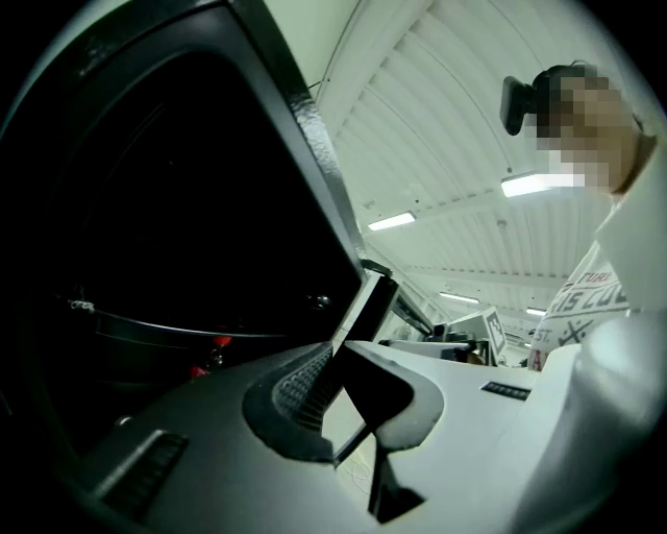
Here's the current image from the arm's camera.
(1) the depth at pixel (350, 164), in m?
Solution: around 2.343 m
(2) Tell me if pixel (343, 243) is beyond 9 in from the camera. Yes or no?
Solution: no
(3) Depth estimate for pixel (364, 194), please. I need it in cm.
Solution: around 288.1 cm
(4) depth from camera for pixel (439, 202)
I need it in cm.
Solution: around 196.9 cm
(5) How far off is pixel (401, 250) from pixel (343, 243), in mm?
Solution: around 4125 mm
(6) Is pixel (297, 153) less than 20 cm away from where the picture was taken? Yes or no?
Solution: yes
